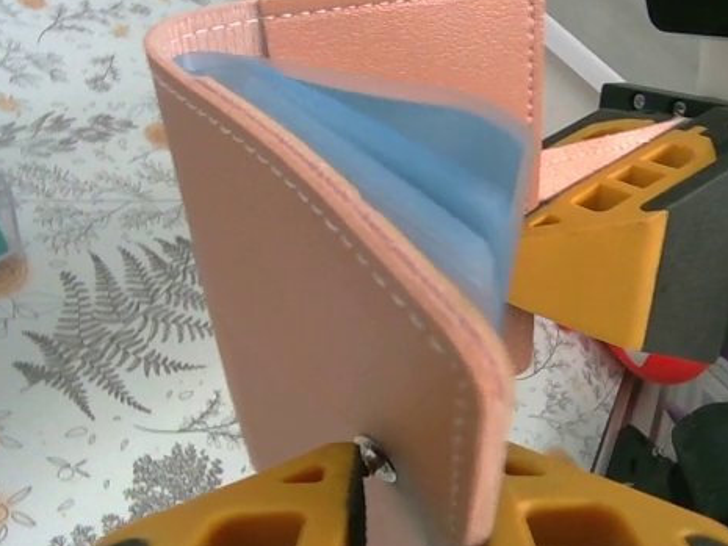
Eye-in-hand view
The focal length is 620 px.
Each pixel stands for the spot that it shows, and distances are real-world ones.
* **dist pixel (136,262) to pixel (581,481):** 14.5 in
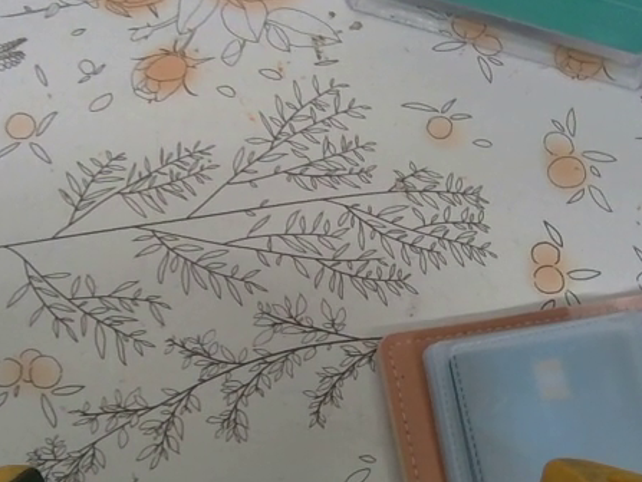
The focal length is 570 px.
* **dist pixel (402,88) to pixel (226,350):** 4.1 in
